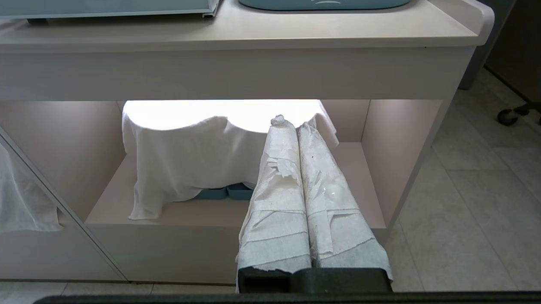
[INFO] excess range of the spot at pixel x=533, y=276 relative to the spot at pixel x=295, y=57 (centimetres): 59.5
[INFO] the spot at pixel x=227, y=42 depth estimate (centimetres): 41.8
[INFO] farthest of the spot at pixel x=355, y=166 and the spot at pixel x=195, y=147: spot at pixel x=355, y=166
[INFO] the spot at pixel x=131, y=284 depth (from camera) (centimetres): 104.0
